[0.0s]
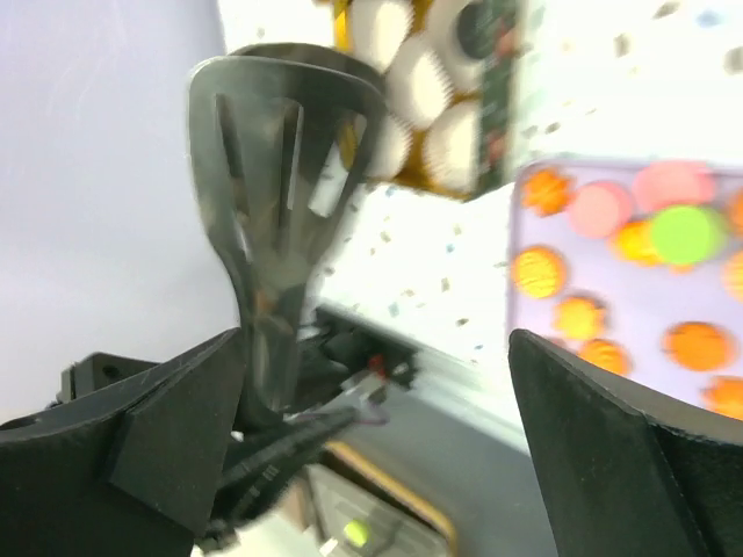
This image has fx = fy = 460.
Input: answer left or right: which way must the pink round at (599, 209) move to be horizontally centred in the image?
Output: left
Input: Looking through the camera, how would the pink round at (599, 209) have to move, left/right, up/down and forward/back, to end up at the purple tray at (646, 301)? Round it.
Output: 2 inches to the right, then 3 inches down, then 0 inches forward
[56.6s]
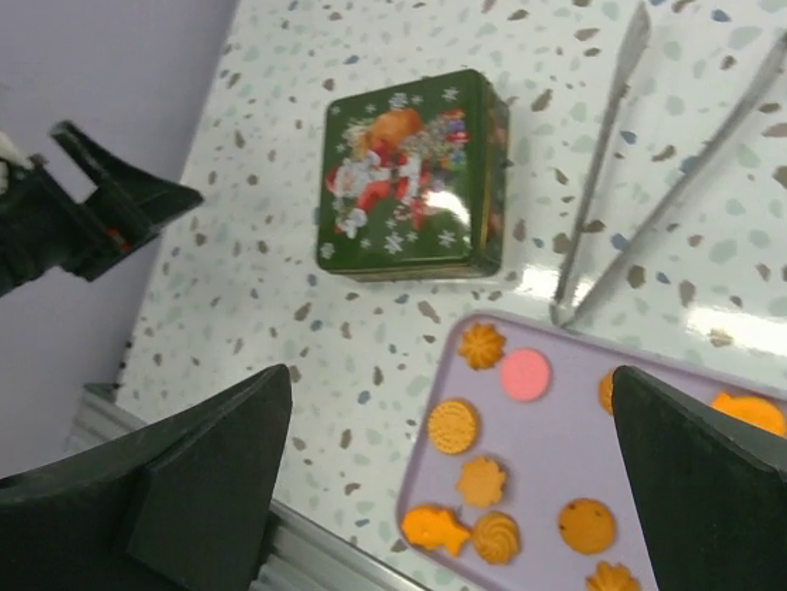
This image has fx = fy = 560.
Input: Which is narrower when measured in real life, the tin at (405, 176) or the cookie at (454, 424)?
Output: the cookie
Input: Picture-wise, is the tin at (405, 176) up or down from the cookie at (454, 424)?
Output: up
